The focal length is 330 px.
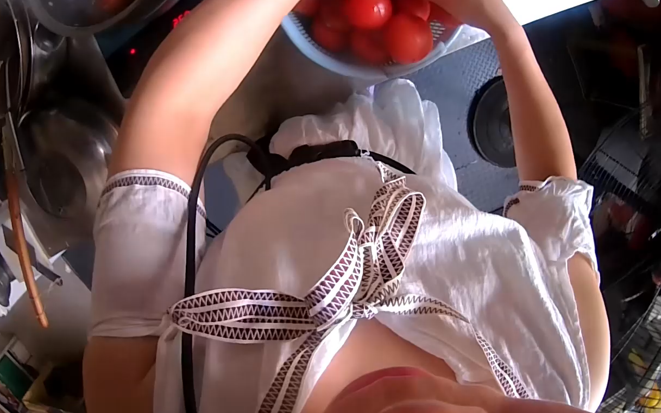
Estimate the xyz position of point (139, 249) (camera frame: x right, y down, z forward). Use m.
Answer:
(-0.111, 0.028, 0.172)

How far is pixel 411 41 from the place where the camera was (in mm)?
374

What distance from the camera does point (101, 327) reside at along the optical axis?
0.15m

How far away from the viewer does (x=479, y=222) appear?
0.711 feet

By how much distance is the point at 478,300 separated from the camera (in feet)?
0.64

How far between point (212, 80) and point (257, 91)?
1.135ft

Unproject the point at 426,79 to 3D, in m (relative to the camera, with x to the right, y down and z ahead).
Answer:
(0.389, -0.497, 1.222)

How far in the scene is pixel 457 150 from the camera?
52.75 inches

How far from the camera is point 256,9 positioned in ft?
0.68

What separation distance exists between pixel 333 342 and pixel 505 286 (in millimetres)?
118

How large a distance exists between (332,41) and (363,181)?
0.966 ft

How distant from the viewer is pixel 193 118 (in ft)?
0.73

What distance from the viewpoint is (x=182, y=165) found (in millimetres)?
214

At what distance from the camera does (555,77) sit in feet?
3.98

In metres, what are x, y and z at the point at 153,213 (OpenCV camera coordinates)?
(-0.107, 0.007, 0.183)
